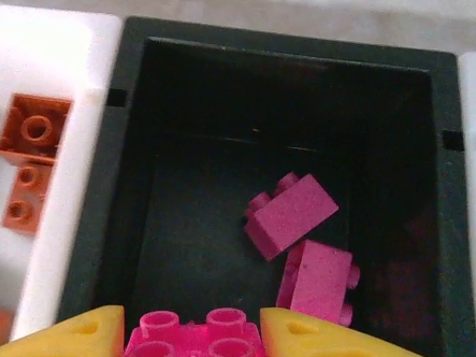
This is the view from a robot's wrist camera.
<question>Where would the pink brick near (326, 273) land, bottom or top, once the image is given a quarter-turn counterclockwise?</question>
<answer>Top.</answer>
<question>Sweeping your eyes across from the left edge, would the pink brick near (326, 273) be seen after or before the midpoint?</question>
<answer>After.</answer>
